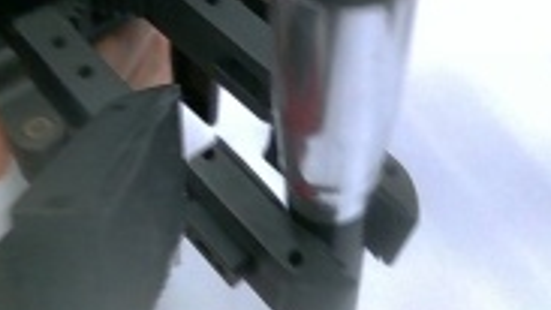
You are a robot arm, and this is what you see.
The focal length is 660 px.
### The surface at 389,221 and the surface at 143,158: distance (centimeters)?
7 centimeters.

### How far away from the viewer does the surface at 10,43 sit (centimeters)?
15 centimeters.

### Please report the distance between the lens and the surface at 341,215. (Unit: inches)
5 inches.

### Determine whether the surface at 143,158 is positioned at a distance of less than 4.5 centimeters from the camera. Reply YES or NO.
NO.

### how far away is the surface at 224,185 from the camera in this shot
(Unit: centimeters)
13 centimeters.

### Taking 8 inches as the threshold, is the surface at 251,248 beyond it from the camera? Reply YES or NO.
NO.

